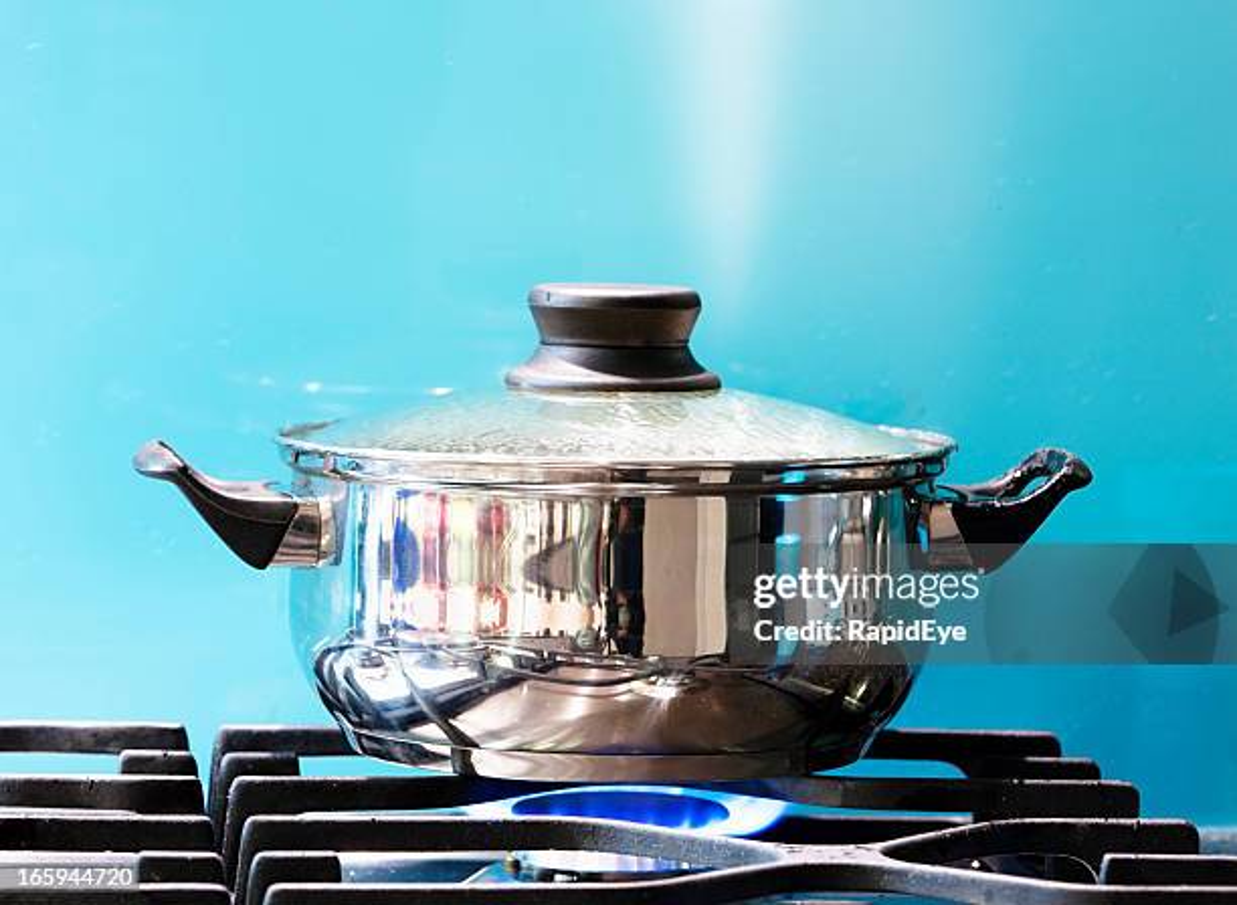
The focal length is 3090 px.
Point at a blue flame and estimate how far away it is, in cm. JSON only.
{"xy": [645, 807], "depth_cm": 104.2}
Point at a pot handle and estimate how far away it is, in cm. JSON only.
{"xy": [247, 512], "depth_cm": 98.1}
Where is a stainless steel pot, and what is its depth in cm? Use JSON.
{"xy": [605, 560], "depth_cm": 94.8}
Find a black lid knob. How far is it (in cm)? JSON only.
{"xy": [613, 338], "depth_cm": 100.4}
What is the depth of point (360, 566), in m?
0.974
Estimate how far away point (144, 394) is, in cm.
114.7
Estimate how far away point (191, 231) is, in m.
1.142
